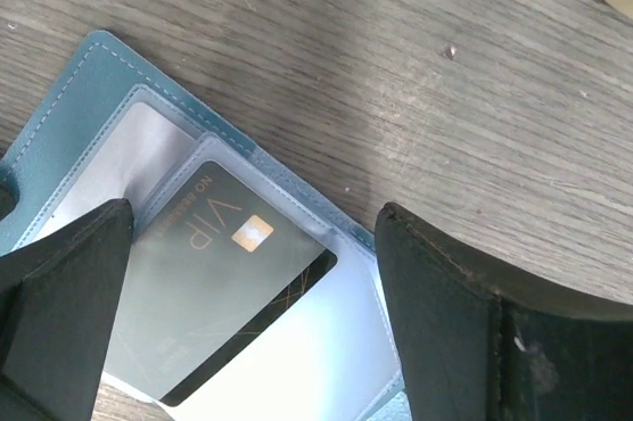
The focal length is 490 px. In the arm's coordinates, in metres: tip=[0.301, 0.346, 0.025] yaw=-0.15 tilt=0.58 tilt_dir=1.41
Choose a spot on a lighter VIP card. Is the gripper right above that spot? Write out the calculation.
Lighter VIP card: at (228, 262)
Where the gripper would land: (250, 207)
Gap right in the image ≈ -0.007 m
Gap up in the image ≈ -0.020 m
Image right, in the arm's axes = (cos(yaw), sin(yaw)) = (cos(-0.15), sin(-0.15)) = (0.989, -0.149)
Image up, in the arm's axes = (-sin(yaw), cos(yaw)) = (0.149, 0.989)
Move = gap right * image right + gap up * image up = -0.007 * (0.989, -0.149) + (-0.020) * (0.149, 0.989) = (-0.010, -0.019) m
Target = tip + move = (0.301, 0.346) + (-0.010, -0.019) = (0.291, 0.327) m
Distance to move = sqrt((-0.010)^2 + (-0.019)^2) = 0.021 m
Lined up (within 0.02 m)? 0.021 >= 0.02, so no
